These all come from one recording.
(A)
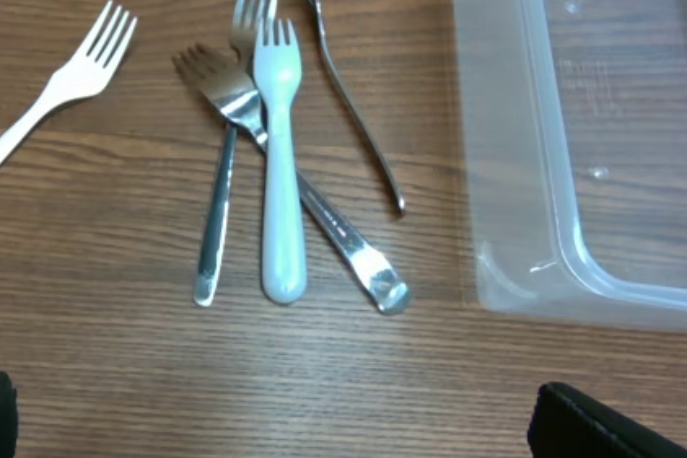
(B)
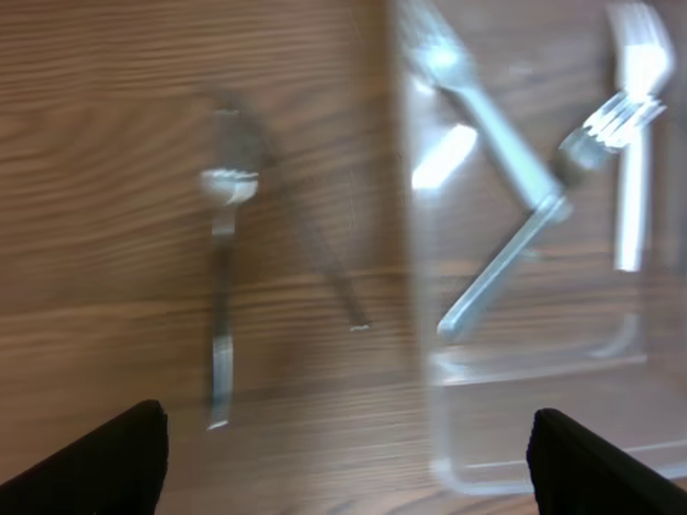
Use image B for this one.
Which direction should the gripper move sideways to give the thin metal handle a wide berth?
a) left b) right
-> a) left
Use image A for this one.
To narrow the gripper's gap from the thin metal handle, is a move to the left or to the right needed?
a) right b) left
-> b) left
